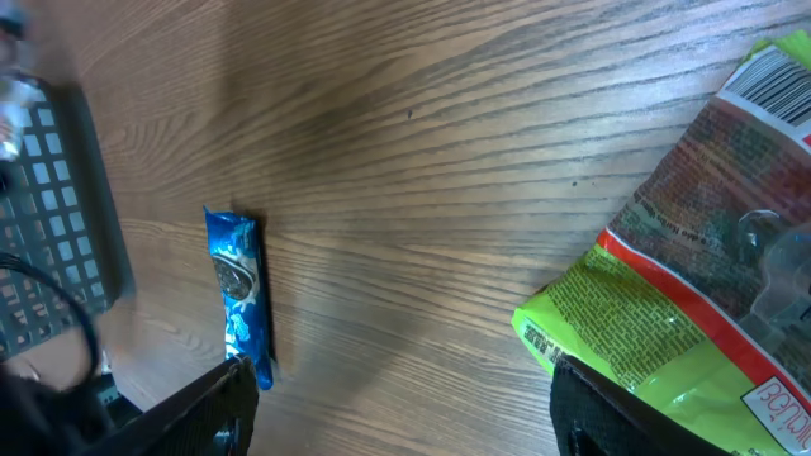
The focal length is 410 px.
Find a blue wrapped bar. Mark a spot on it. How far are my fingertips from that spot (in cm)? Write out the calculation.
Where the fingertips would meet: at (401, 377), depth: about 9.5 cm
Blue wrapped bar: at (241, 298), depth: about 38.2 cm
Ahead = object depth - fingertip depth = 38.2 - 9.5 = 28.7 cm
Right of the fingertips: about -14.9 cm
Down from the fingertips: about 3.2 cm
Distance = sqrt(ahead^2 + right^2 + down^2) = sqrt(28.7^2 + (-14.9)^2 + 3.2^2) = 32.5 cm
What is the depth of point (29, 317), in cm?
54.6
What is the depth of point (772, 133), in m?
0.127
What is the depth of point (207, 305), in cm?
50.9
